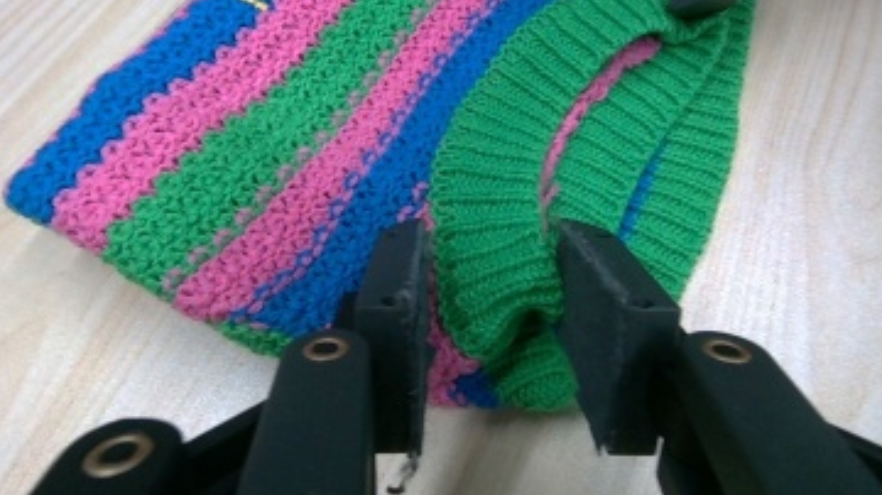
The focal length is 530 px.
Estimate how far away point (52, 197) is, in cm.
9.4
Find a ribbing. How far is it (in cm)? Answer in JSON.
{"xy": [496, 231], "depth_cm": 9.8}
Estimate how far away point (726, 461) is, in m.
0.052
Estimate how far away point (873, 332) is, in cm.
11.2
